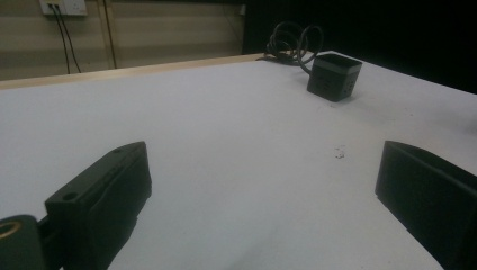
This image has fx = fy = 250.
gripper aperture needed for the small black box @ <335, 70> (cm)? 7.3 centimetres
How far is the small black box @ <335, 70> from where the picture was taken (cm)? 36.4 centimetres
